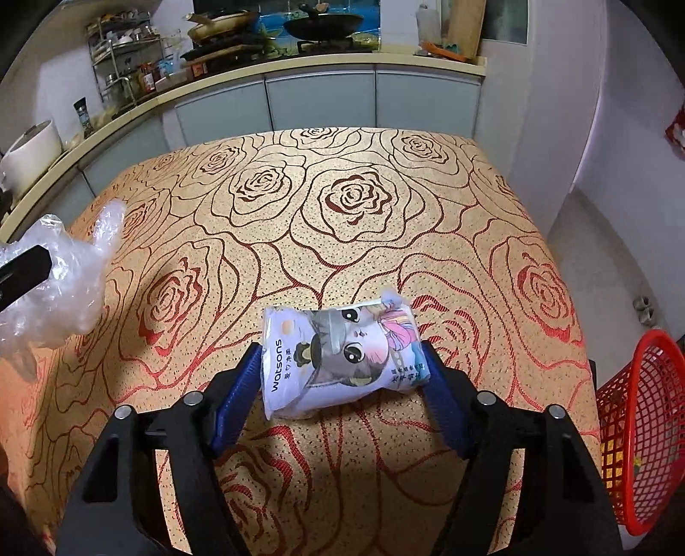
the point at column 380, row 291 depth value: 0.151 m.
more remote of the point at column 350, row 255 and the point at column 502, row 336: The point at column 350, row 255.
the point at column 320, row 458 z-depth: 0.096 m.
